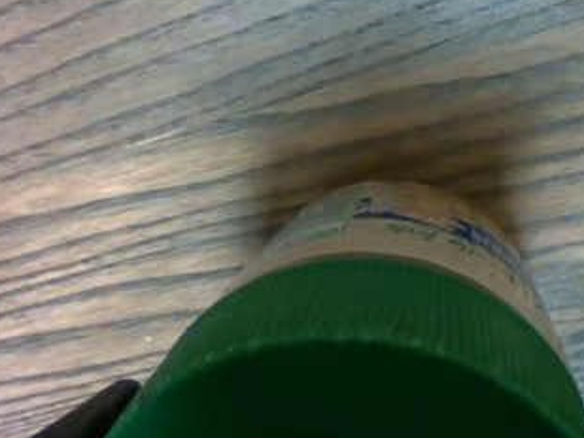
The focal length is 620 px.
The camera sees the green-lidded jar near 375,231 at a depth of 9.4 cm.
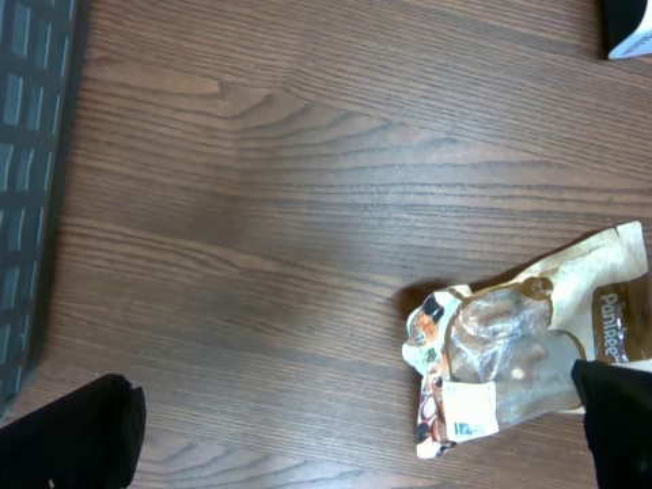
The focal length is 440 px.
The camera sees point 546,56 at a depth of 33.7 cm.
